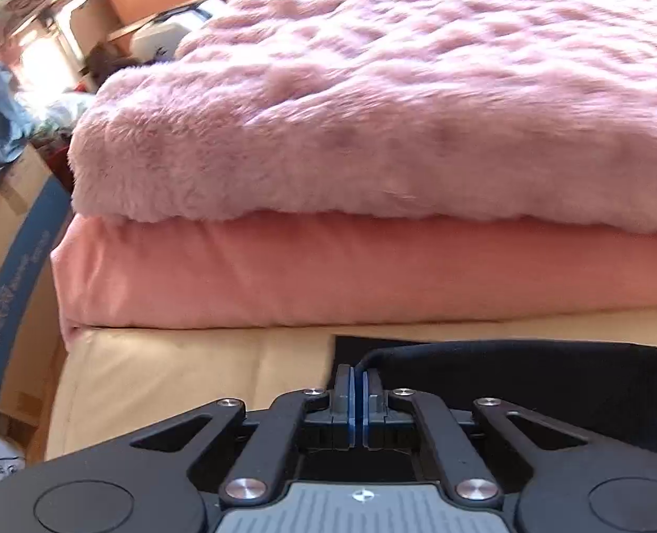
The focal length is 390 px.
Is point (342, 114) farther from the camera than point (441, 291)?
no
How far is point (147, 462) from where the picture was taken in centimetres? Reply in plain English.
Approximately 6.4 cm.
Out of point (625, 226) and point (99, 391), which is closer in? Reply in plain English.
Point (625, 226) is nearer the lens.
